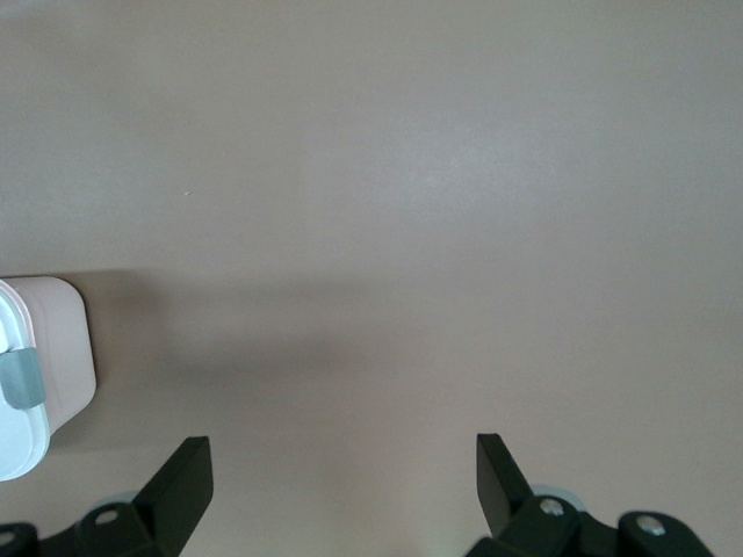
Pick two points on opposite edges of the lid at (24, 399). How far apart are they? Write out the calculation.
Physical size ≈ 18.6 cm
Edges: (24, 306), (24, 472)
Size in pixels = 472 - 306 = 166 px
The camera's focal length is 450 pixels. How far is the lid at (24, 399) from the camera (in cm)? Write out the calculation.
Distance = focal length × physical size / size in pixels = 450 × 18.6 / 166 = 50.4 cm
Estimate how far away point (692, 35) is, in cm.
55.6
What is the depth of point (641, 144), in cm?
57.7
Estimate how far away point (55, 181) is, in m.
0.603
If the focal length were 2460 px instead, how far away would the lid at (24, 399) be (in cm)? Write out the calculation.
Distance = focal length × physical size / size in pixels = 2460 × 18.6 / 166 = 275.6 cm
